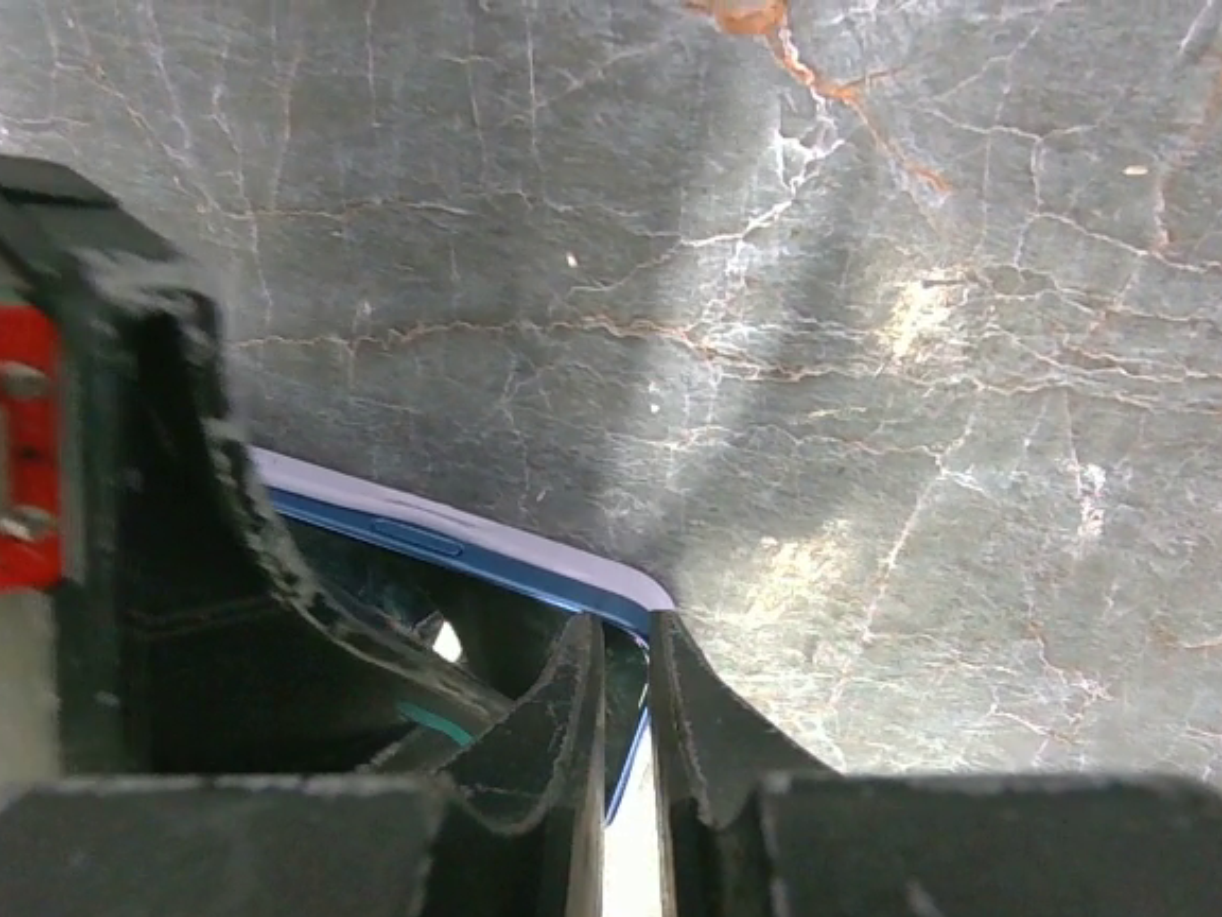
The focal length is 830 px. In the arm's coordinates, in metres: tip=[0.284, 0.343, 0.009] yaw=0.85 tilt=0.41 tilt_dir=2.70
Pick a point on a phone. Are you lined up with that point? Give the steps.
Phone: pixel (442, 574)
Going straight down, the gripper lands at: (635, 610)
Offset right in the picture ≈ -0.037 m
Offset up in the picture ≈ 0.003 m
Picture right, in the arm's axes = (cos(yaw), sin(yaw)) = (cos(0.85), sin(0.85)) = (0.660, 0.751)
Picture up, in the arm's axes = (-sin(yaw), cos(yaw)) = (-0.751, 0.660)
Move = offset right × picture right + offset up × picture up = -0.037 × (0.660, 0.751) + 0.003 × (-0.751, 0.660) = (-0.027, -0.026) m
New position = tip + move = (0.284, 0.343) + (-0.027, -0.026) = (0.257, 0.317) m
Distance to move = √((-0.027)² + (-0.026)²) = 0.037 m
Lined up (within 0.02 m)? 0.037 ≥ 0.02, so no
